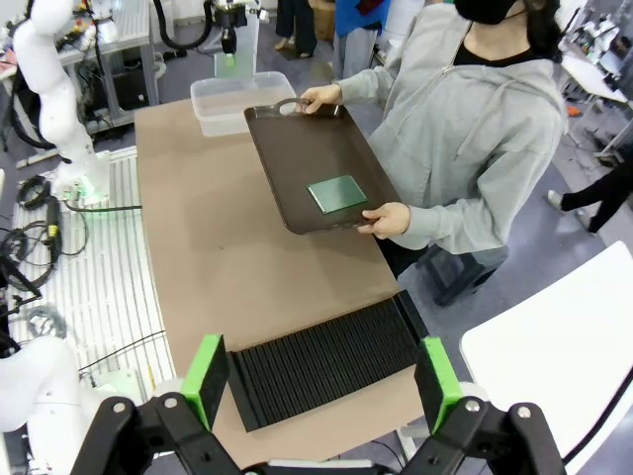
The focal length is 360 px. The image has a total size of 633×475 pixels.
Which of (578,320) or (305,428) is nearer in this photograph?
(305,428)

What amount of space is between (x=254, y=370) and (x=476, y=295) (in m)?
1.67

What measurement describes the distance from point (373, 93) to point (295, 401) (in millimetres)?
809

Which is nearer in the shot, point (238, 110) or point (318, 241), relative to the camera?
point (318, 241)

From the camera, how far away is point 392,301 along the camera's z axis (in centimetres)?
86.7

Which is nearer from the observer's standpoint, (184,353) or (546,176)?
(184,353)

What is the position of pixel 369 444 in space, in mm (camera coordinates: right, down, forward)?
(254, 957, 1511)

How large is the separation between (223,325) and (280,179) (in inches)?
14.13

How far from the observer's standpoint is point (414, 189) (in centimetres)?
85.2

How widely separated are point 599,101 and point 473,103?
6.01 meters

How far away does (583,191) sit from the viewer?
2.25m

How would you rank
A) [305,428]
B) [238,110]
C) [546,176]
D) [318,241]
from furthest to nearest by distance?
[546,176]
[238,110]
[318,241]
[305,428]

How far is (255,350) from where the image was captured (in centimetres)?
75.5

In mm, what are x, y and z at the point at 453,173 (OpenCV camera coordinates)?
(313, -165, 758)

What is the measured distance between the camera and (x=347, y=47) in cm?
226.0

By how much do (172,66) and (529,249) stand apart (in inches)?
124.93

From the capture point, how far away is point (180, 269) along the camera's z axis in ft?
2.75

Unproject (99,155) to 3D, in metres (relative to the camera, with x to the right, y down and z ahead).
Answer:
(-0.799, -0.332, 1.104)

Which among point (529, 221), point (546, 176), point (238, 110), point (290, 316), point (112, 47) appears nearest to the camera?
point (290, 316)

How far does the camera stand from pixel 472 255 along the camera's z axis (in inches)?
63.70

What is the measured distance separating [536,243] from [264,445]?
7.979 ft

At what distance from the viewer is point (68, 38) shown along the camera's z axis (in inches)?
56.20

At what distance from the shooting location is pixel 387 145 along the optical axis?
886 millimetres
